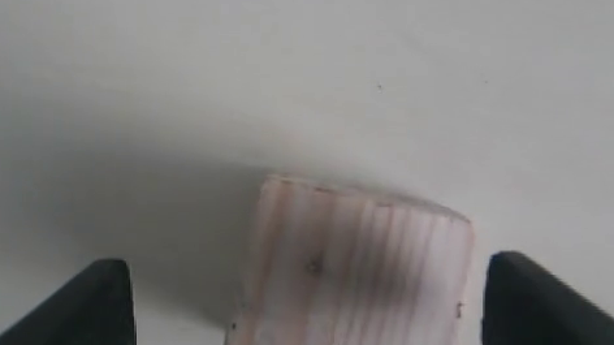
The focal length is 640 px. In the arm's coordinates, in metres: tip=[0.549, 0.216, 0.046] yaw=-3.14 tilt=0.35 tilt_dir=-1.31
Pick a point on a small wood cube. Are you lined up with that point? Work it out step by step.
Small wood cube: at (342, 331)
Going straight down, the gripper lands at: (314, 281)
Offset right in the image ~ 0.006 m
Offset up in the image ~ -0.010 m
Image right, in the arm's axes = (cos(yaw), sin(yaw)) = (cos(-3.14), sin(-3.14)) = (-1.000, -0.002)
Image up, in the arm's axes = (-sin(yaw), cos(yaw)) = (0.002, -1.000)
Move = offset right * image right + offset up * image up = 0.006 * (-1.000, -0.002) + (-0.010) * (0.002, -1.000) = (-0.006, 0.010) m
Target = tip + move = (0.549, 0.216) + (-0.006, 0.010) = (0.543, 0.226) m
Length of the move = sqrt((-0.006)**2 + 0.010**2) = 0.012 m
Lined up (within 0.02 m)? 0.012 < 0.02, so yes
